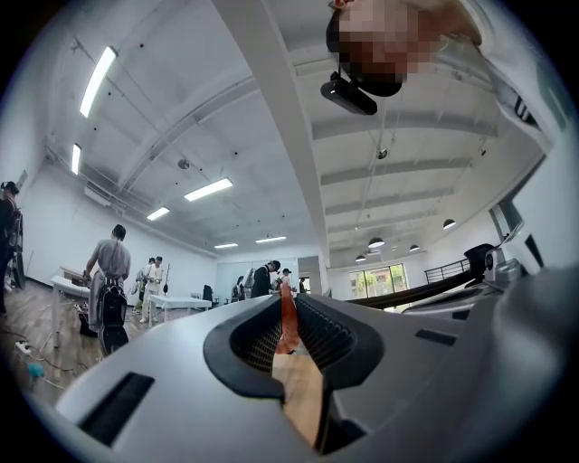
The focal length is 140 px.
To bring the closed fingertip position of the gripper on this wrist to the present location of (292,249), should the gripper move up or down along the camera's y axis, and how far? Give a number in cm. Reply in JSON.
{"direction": "down", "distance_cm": 84.3}

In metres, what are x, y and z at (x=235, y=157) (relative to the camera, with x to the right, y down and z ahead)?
(-1.188, -1.597, 2.725)

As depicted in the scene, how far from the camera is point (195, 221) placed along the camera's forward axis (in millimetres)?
5088

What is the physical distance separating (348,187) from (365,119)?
2.05 meters

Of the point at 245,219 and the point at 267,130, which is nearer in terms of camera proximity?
the point at 267,130

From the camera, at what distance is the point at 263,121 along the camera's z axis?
2053 mm

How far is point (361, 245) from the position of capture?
630.9 centimetres

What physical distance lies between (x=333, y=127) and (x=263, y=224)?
4428mm

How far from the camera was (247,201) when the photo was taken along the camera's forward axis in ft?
13.83

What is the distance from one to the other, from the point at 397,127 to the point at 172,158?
4.90 metres

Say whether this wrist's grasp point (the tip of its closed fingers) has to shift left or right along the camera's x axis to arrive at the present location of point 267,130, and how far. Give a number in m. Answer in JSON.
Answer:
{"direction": "left", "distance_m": 0.416}

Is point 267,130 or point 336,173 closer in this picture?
point 267,130

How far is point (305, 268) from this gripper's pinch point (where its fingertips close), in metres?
5.91

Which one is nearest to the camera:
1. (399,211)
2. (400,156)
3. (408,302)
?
(408,302)

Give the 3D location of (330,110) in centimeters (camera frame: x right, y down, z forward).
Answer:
(74.2, -211.7, 192.1)

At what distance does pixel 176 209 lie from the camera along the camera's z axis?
419.8cm

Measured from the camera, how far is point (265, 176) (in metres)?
3.36

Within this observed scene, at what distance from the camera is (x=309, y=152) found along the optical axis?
1.11m

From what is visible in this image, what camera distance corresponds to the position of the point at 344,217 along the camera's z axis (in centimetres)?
523.5

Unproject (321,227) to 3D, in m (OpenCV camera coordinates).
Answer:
(0.634, -0.036, 2.608)

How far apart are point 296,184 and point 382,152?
2328mm

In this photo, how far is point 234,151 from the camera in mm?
2567

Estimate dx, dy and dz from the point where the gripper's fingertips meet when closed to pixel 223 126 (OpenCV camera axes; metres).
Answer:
(-1.218, -1.950, 1.896)

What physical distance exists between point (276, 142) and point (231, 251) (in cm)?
561.3

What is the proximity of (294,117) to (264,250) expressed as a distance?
5.81 m

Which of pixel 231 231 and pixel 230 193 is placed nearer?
pixel 230 193

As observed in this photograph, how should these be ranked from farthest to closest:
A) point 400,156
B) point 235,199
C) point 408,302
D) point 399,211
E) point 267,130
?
point 399,211
point 235,199
point 400,156
point 267,130
point 408,302
